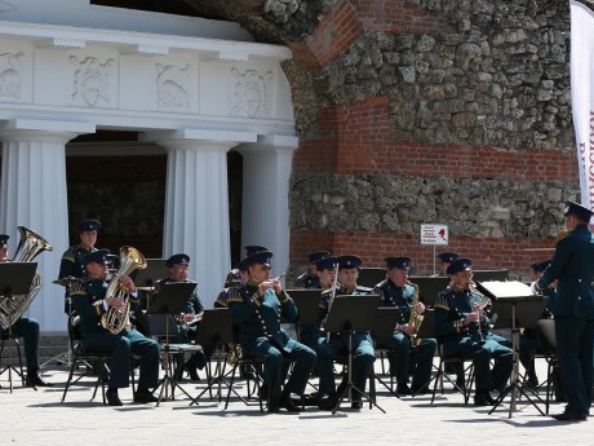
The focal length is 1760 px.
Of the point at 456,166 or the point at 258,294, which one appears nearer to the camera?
the point at 258,294

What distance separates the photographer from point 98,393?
1922 centimetres

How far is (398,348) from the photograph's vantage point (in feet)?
64.9

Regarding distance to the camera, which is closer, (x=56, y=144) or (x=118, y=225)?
(x=56, y=144)

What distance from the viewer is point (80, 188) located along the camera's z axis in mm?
29988

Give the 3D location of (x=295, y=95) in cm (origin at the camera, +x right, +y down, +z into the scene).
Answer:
(-3, -191, 2635)

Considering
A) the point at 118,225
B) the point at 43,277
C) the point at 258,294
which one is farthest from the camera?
the point at 118,225

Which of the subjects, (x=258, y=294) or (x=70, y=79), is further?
(x=70, y=79)

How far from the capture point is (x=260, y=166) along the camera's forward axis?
26605 millimetres

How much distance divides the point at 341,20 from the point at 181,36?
2.45 metres

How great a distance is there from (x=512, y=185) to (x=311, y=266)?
571 centimetres

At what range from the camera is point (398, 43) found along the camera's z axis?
1023 inches

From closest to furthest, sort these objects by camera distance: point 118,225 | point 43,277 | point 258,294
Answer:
point 258,294, point 43,277, point 118,225

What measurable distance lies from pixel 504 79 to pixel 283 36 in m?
3.46

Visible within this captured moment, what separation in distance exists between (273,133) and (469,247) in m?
3.39

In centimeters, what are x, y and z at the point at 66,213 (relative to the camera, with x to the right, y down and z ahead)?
(-322, -13, 2456)

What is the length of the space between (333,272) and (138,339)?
7.42 feet

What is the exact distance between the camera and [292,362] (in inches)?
712

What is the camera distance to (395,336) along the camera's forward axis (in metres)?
19.9

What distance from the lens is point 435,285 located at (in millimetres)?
20615

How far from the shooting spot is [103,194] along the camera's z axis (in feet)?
98.0

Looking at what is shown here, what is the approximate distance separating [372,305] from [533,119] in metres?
9.85

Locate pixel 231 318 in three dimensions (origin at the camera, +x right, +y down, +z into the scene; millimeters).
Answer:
(-658, 965, 17790)
